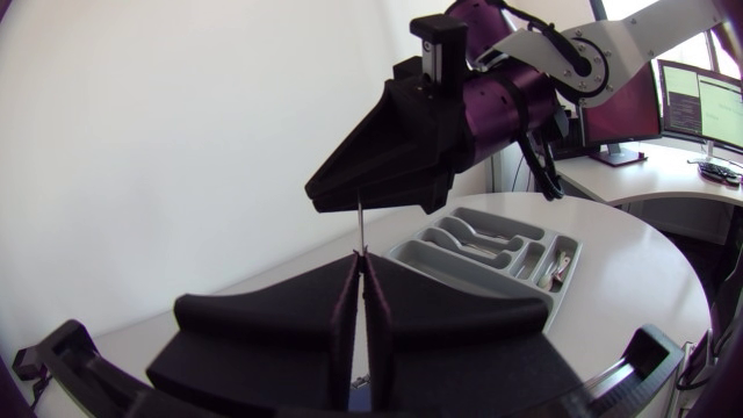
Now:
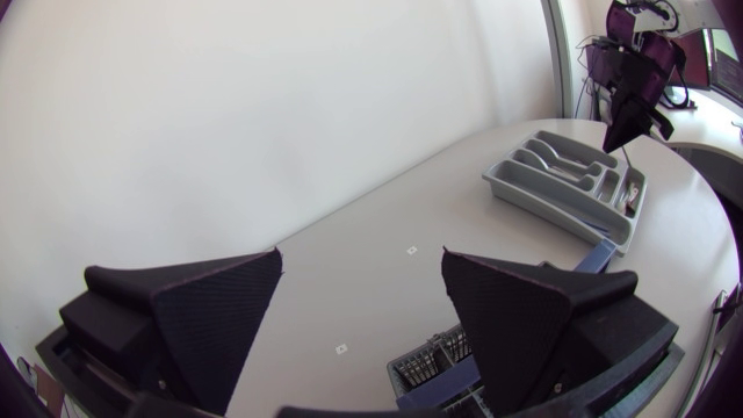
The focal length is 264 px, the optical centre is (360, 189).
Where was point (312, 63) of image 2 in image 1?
[226, 132]
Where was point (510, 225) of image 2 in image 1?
hidden
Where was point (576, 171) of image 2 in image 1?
[495, 247]
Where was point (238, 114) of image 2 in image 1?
[153, 173]
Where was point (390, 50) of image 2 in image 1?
[305, 125]
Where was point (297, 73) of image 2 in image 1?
[211, 141]
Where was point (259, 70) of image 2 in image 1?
[177, 133]
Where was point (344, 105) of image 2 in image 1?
[252, 177]
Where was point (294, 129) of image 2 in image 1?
[202, 196]
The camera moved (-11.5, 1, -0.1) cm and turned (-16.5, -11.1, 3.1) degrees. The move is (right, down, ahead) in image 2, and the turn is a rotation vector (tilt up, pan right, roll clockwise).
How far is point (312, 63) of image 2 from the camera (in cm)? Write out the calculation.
Same point in image 1: (226, 132)
Lens distortion: too large to triangulate
Depth by eye ~ 56.8 cm
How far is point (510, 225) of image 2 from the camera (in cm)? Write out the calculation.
Same point in image 1: hidden, so can't triangulate
Depth by eye ~ 45.9 cm
